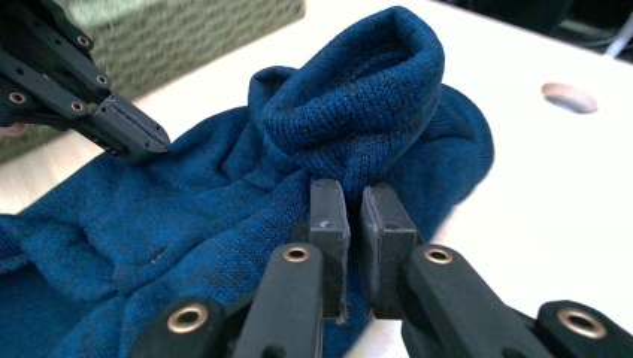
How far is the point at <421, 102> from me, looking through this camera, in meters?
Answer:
0.098 m or so.
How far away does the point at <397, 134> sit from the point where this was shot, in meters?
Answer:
The camera is 0.104 m from the point at <397, 134>.
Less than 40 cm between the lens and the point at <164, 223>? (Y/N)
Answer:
Y
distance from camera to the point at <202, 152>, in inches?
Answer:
It's roughly 8.7 in from the lens.
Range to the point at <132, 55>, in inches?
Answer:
About 11.2 in from the camera.
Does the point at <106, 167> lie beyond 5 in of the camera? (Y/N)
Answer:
Y
